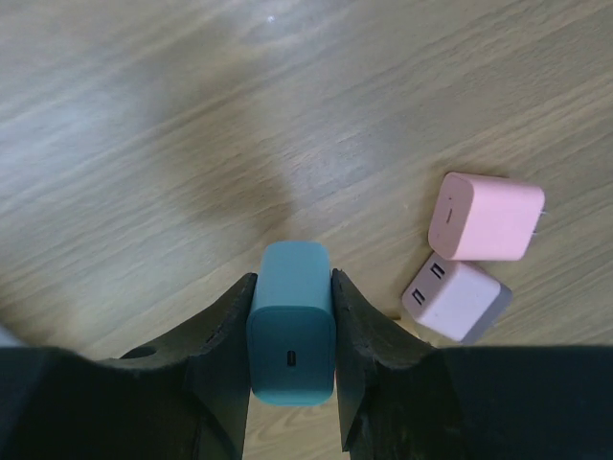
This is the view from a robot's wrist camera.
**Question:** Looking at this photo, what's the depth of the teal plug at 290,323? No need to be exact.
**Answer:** Looks like 4 in.

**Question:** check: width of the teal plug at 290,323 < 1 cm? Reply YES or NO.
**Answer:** NO

